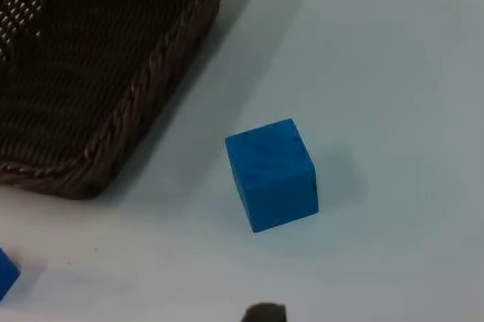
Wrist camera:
How wide does the hand have to open to take the large blue block located at (272, 176) in centimetres? Answer: 5.2 centimeters
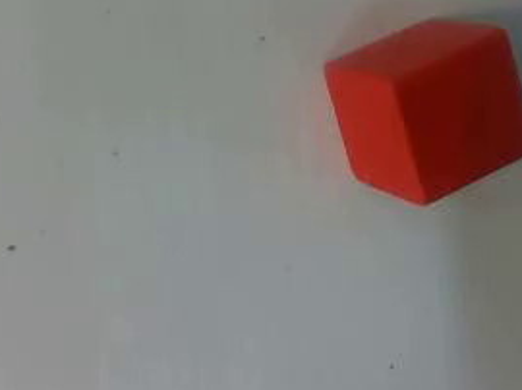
How wide does the hand have to open to take the small red cube located at (428, 107) in centimetres? Answer: 3.9 centimeters
